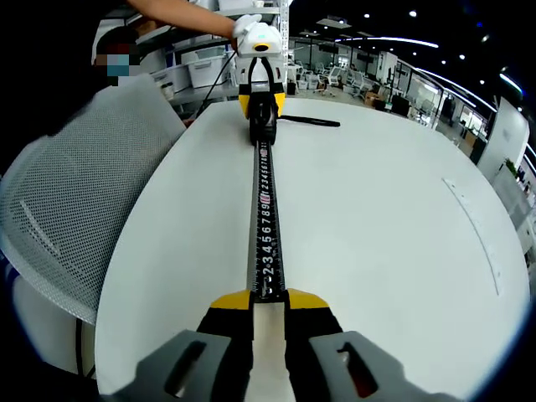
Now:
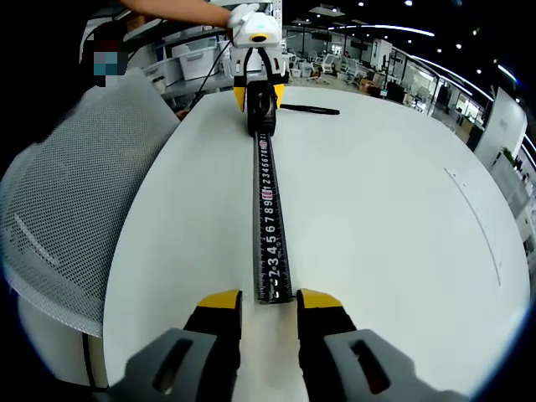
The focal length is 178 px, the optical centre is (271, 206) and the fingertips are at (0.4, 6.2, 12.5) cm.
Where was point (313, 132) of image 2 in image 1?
[313, 144]
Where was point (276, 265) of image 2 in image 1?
[271, 263]
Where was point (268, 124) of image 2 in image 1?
[269, 133]
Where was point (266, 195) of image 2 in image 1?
[264, 199]
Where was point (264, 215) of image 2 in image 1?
[261, 217]
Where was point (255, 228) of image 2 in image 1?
[252, 228]
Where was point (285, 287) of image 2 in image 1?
[279, 283]
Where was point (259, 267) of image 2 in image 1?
[253, 264]
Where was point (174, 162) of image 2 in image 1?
[178, 166]
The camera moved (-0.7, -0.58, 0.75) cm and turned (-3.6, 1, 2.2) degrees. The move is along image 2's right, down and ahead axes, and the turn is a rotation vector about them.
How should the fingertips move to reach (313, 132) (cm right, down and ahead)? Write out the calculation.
In image 1: (313, 144)
Lens distortion: small
With the camera's turn undone = (313, 144) rotated by (3.6, -1, -2.2) degrees = (308, 130)
Shift in x = 308 - 313 = -5 px, too small to triangulate
Depth by eye ≈ 28.5 cm
Right of the camera ≈ 7.4 cm
Down from the camera ≈ -12.8 cm
Offset = (right, down, depth) - fingertips = (7.4, -12.8, 28.5) - (0.4, 6.2, 12.5) = (7.0, -19.0, 16.0) cm
Between the fingers? no
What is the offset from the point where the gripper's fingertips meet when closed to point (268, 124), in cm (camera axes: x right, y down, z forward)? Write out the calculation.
In image 1: (269, 133)
Lens distortion: small
With the camera's turn undone = (269, 133) rotated by (3.6, -1, -2.2) degrees = (263, 120)
Shift in x = 263 - 268 = -5 px, too small to triangulate
Depth by eye ≈ 25.3 cm
Right of the camera ≈ -0.4 cm
Down from the camera ≈ -12.6 cm
Offset = (right, down, depth) - fingertips = (-0.4, -12.6, 25.3) - (0.4, 6.2, 12.5) = (-0.8, -18.8, 12.8) cm
Between the fingers? no
